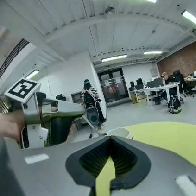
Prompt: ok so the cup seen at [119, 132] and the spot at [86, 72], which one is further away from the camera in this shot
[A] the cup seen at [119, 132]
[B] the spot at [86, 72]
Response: B

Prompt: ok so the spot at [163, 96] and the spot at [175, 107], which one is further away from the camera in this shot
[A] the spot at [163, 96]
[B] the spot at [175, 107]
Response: A

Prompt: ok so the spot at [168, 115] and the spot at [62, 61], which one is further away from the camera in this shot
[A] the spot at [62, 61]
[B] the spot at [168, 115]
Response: A

